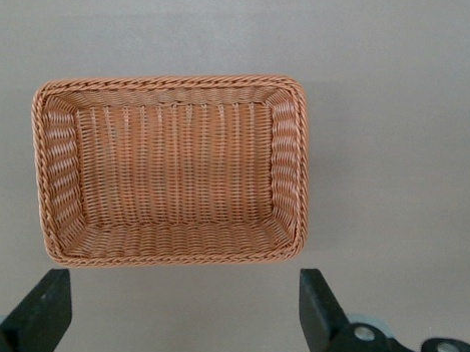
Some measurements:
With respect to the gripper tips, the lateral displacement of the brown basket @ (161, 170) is 5.9 centimetres to the left.
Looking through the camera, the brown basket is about 54.9 centimetres away.
